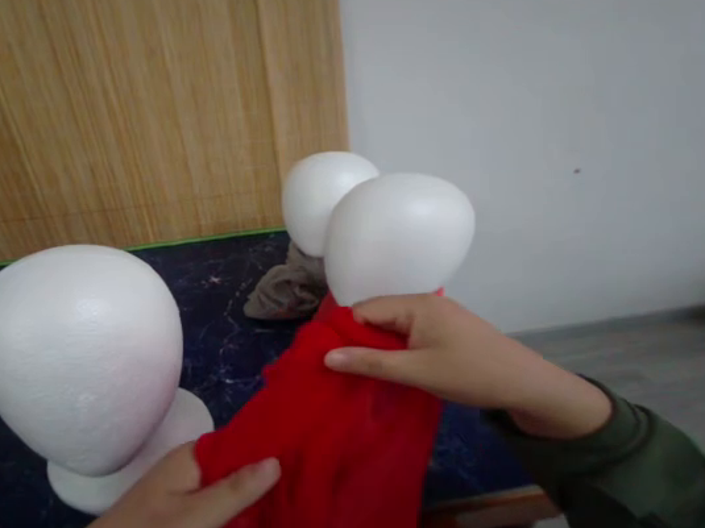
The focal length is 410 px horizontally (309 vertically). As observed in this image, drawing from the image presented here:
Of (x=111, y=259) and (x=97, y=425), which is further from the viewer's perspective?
(x=111, y=259)

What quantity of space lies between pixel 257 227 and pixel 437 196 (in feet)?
1.82

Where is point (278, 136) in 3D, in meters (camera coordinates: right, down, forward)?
(-0.151, -0.359, 0.844)

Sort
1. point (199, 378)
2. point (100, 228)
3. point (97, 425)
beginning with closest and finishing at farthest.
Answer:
point (97, 425), point (199, 378), point (100, 228)

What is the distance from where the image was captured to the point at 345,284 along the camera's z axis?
0.48 m

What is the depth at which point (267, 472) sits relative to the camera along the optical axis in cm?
21.7

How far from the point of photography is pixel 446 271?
1.640ft

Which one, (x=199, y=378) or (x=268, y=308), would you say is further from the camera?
(x=268, y=308)

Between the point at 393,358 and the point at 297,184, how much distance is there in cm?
46.8

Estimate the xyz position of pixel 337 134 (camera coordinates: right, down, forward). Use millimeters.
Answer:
(-30, -377, 900)

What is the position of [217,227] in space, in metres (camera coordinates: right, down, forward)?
(-0.309, -0.108, 0.914)

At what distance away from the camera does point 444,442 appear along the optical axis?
18.05 inches

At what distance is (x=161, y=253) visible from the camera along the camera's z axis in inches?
35.22

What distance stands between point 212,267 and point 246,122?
1.323 feet

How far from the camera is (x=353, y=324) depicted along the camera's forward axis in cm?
24.7

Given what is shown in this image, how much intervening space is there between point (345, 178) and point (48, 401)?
519 millimetres

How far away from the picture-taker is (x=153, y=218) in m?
0.84

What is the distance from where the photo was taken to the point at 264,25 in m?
0.72

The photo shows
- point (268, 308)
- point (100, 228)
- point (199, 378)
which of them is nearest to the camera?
point (199, 378)

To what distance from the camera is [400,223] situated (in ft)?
1.51

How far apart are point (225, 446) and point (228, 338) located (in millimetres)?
388

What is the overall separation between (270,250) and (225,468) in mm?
687
